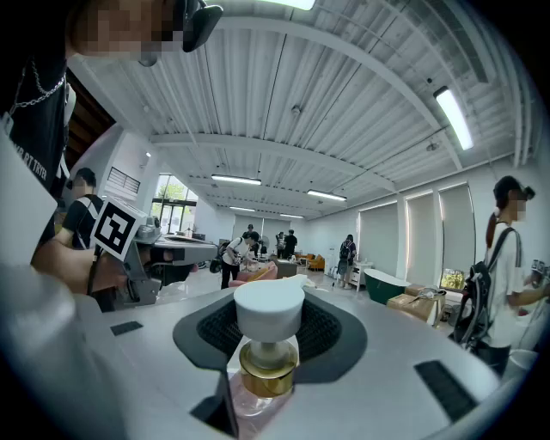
Question: Depth of the spot at (276, 143) from the viewer (metres)?
Answer: 2.02 m.

Question: Find the depth of the spot at (321, 134). [metres]
Answer: 1.72 m.

Question: What's the camera depth reading for the spot at (268, 131) (metres)?
Answer: 1.80 m.

